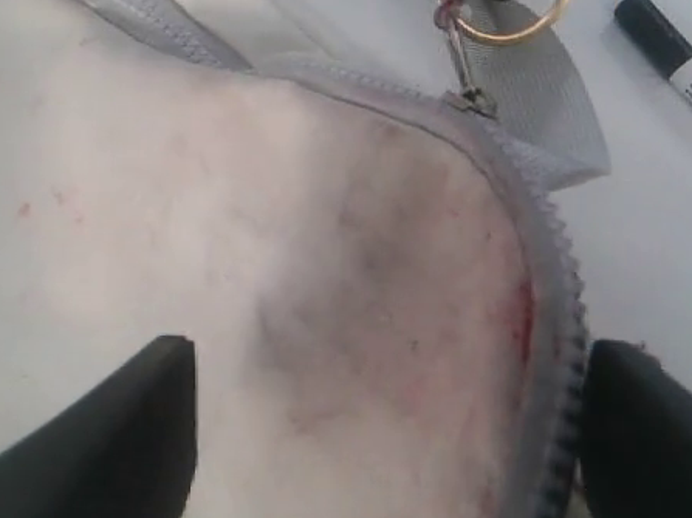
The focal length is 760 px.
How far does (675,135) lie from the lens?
26.4cm

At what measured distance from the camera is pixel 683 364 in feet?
0.795

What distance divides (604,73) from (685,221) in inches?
2.39

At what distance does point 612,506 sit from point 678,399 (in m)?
0.017

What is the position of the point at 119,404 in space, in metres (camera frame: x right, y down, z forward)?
(-0.027, 0.017, 0.095)

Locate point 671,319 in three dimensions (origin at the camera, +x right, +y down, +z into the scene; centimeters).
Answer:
(10.5, 1.9, 24.6)

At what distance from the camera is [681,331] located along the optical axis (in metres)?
0.245

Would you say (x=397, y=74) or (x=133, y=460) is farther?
(x=397, y=74)

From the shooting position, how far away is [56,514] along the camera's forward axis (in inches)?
2.90

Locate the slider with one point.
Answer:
(469, 98)

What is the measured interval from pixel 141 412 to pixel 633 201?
0.679ft

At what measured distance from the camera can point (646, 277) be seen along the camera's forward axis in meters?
0.250

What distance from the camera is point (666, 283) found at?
24.9 centimetres

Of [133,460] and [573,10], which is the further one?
[573,10]

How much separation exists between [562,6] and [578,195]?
2.89 inches

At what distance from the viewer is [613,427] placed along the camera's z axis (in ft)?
0.333

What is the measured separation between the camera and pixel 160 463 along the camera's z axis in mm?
97
